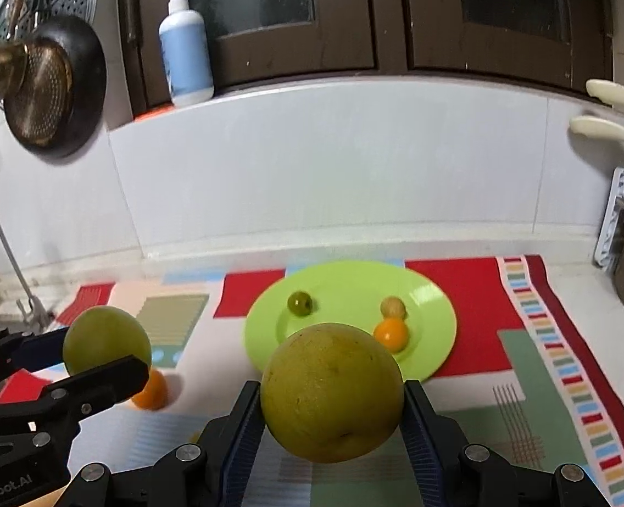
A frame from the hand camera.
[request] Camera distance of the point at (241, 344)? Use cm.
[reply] 35.0cm
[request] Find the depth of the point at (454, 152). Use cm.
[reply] 38.0cm
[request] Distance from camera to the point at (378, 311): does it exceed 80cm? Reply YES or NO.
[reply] NO
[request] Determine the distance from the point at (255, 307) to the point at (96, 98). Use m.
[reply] 0.358m
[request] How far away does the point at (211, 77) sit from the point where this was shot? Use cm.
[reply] 38.9cm
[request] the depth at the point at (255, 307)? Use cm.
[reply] 37.2cm
